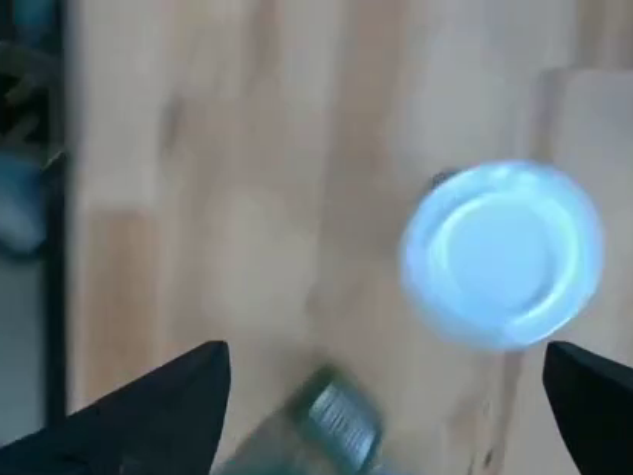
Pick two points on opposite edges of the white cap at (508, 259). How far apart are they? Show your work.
Real size ≈ 4.3 cm
Edges: (446, 181), (561, 325)
Size in the image = √((561 − 446)² + (325 − 181)²) = 184 px
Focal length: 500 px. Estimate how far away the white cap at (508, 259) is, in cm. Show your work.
Depth = focal length × real size / size in the image = 500 × 4.3 / 184 = 11.7 cm
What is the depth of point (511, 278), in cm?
11.7
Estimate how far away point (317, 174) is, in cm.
23.3
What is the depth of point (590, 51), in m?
0.202
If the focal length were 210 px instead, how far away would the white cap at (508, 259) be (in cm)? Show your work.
Depth = focal length × real size / size in the image = 210 × 4.3 / 184 = 4.9 cm
